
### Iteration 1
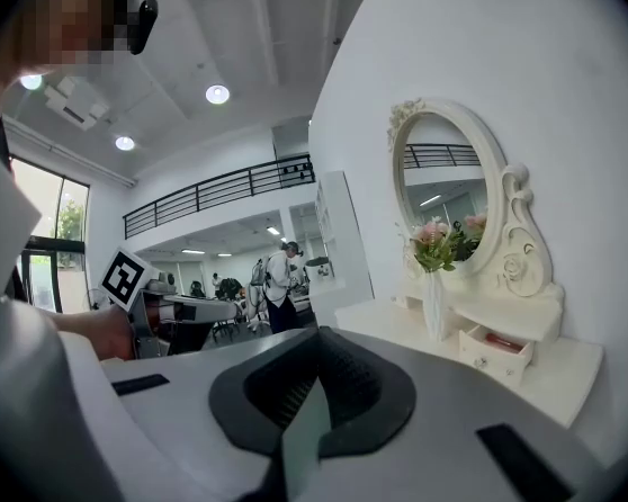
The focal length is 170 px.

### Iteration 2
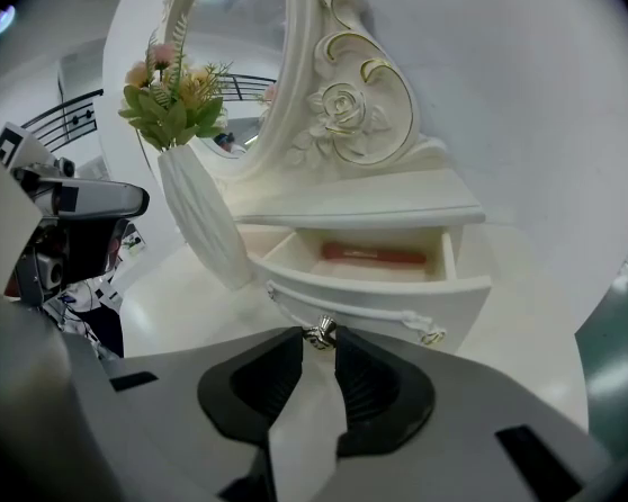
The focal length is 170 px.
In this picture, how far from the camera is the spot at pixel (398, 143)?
0.17 meters.

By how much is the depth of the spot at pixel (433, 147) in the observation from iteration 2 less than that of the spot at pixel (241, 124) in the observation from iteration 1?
3.39 meters.

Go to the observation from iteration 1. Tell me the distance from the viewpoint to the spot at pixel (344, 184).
1.58 meters.

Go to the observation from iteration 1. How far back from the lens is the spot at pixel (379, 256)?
1.21 meters.

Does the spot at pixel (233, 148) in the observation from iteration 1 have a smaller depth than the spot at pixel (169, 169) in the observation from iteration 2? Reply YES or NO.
NO.

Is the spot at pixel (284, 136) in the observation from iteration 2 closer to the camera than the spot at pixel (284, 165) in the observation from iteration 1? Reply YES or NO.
YES.

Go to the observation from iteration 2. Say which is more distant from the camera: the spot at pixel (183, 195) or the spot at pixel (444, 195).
The spot at pixel (183, 195).

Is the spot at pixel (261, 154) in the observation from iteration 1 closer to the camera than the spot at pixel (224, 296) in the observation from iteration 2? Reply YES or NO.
NO.

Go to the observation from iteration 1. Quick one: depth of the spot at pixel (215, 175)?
3.68 meters.

